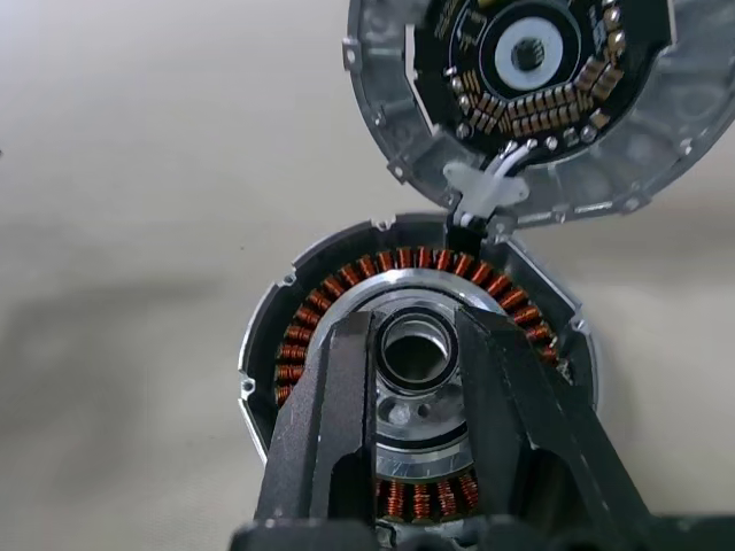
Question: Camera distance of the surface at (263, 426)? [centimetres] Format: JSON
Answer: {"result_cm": 11.3}

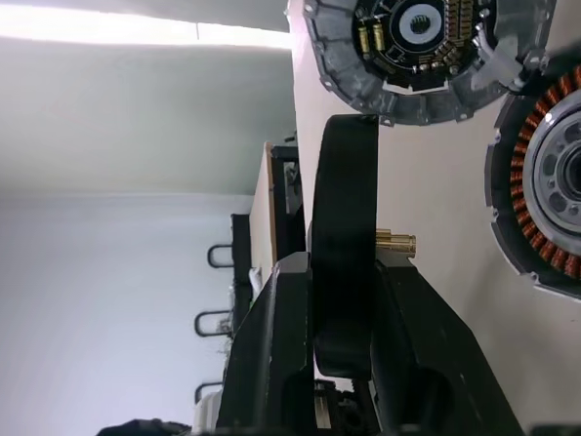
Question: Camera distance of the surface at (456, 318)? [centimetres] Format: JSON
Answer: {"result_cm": 6.8}

